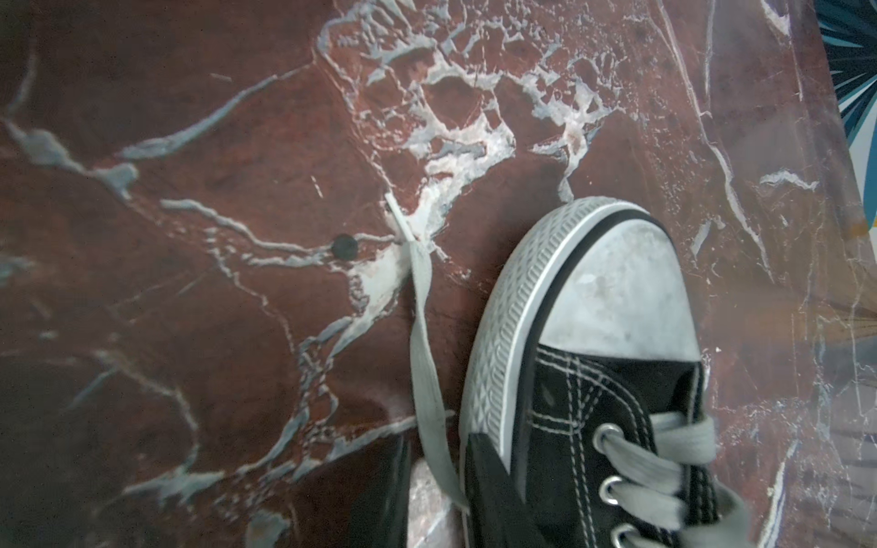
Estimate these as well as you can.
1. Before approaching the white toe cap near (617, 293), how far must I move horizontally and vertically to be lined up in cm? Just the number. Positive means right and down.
(+6.1, -3.5)
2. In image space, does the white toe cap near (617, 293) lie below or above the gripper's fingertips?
above
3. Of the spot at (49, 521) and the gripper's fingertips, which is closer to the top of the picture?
the gripper's fingertips
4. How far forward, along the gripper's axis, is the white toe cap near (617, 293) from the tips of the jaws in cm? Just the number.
2.7
